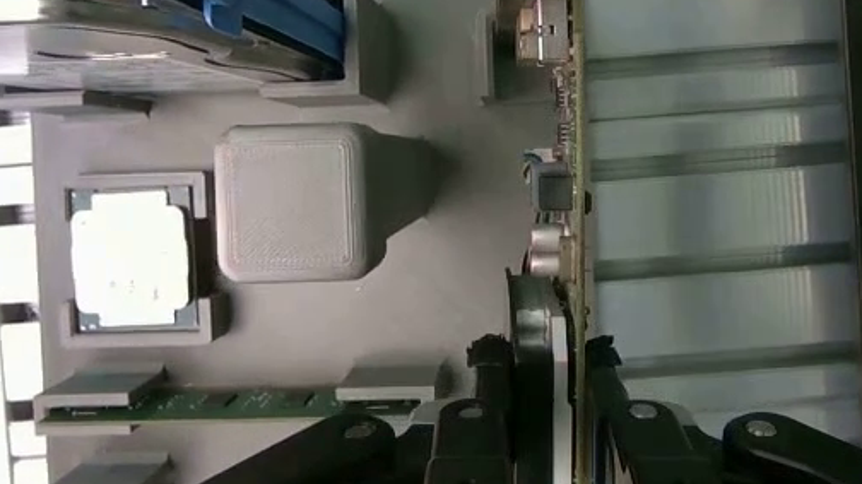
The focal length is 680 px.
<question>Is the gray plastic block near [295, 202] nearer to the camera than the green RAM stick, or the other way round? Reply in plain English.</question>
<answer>The closer one is the gray plastic block.</answer>
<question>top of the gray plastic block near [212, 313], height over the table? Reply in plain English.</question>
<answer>It reaches 2.2 cm.</answer>
